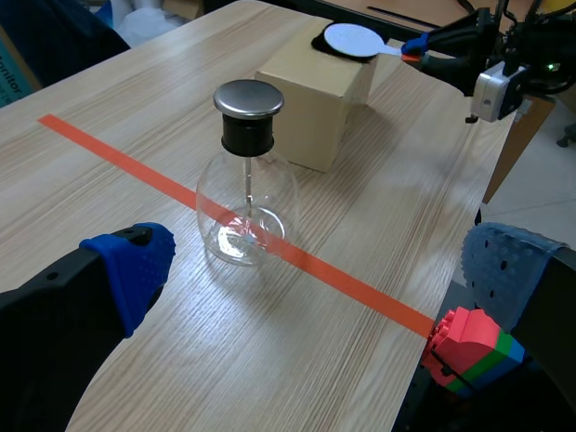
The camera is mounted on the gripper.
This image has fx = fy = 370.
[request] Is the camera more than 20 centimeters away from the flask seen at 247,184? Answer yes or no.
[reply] yes
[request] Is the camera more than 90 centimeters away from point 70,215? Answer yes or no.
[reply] no
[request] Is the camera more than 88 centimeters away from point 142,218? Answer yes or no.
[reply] no
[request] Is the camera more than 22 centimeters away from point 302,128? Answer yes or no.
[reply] yes
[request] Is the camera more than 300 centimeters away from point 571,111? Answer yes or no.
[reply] no
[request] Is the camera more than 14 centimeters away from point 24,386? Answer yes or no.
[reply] no
